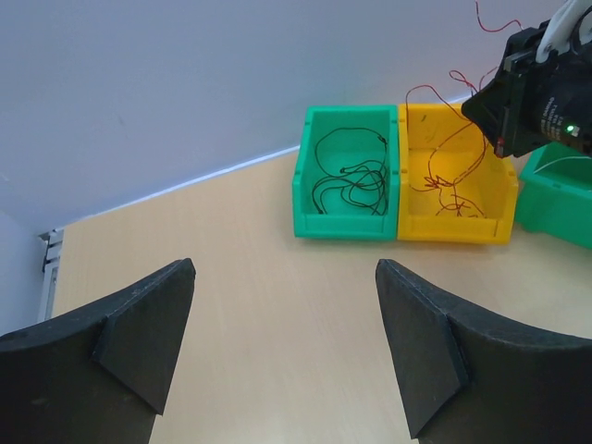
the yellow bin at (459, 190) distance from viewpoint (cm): 46.9
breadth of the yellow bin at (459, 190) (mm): 118
